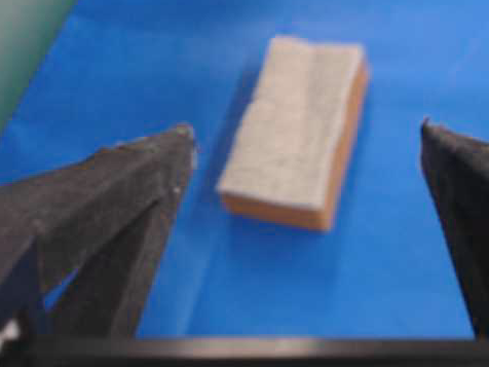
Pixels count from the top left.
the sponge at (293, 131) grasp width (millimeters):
65
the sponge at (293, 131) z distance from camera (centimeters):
35
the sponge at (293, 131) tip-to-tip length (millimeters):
110
